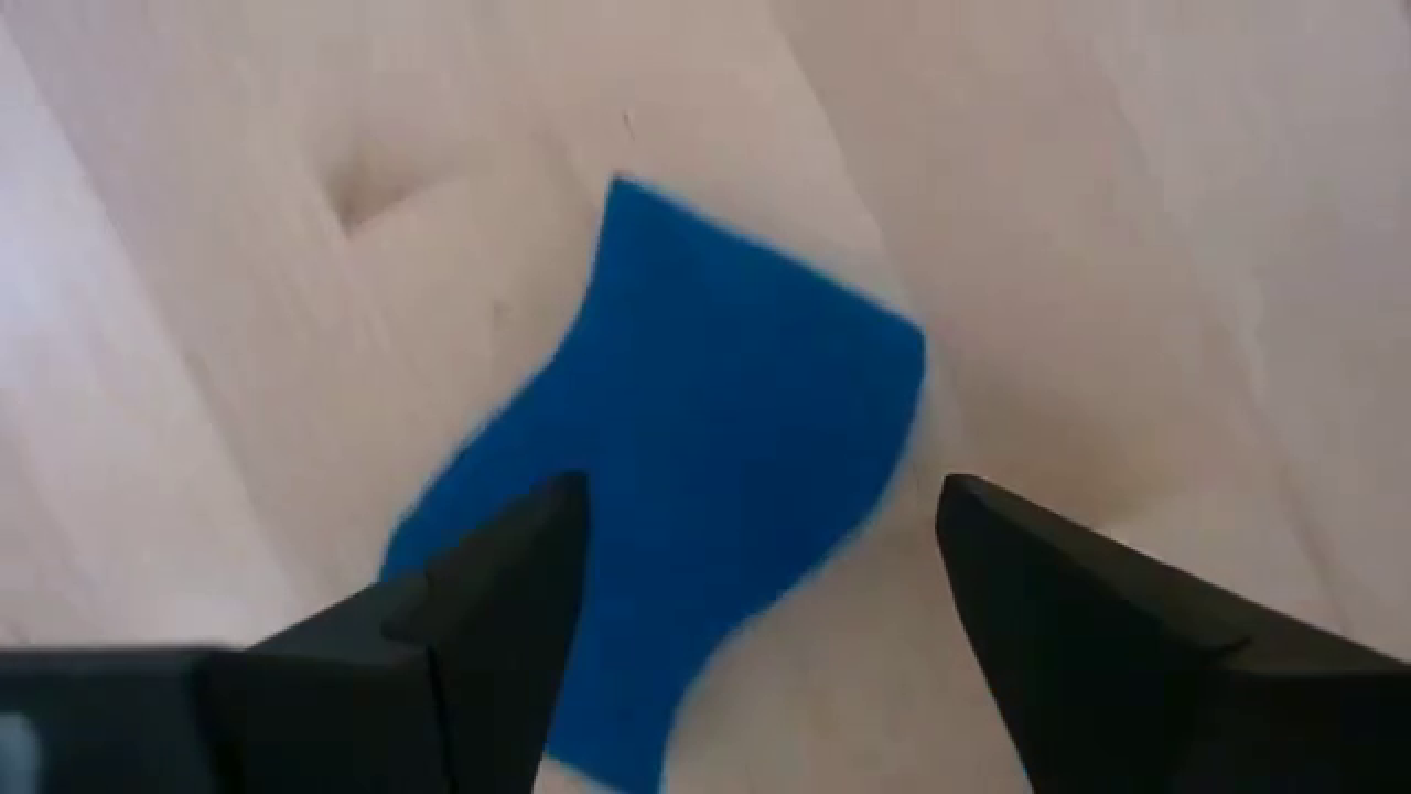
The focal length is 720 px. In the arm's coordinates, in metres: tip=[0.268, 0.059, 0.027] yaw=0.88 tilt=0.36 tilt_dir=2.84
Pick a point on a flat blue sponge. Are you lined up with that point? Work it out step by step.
Flat blue sponge: at (706, 444)
Spot straight below the gripper: (780, 492)
Offset right in the picture ≈ -0.013 m
Offset up in the picture ≈ 0.008 m
Picture right, in the arm's axes = (cos(yaw), sin(yaw)) = (cos(0.88), sin(0.88)) = (0.637, 0.771)
Picture up, in the arm's axes = (-sin(yaw), cos(yaw)) = (-0.771, 0.637)
Move = offset right × picture right + offset up × picture up = -0.013 × (0.637, 0.771) + 0.008 × (-0.771, 0.637) = (-0.014, -0.005) m
Target = tip + move = (0.268, 0.059) + (-0.014, -0.005) = (0.254, 0.054) m
Length of the move = √((-0.014)² + (-0.005)²) = 0.015 m
Lined up (within 0.02 m)? 0.015 < 0.02, so yes
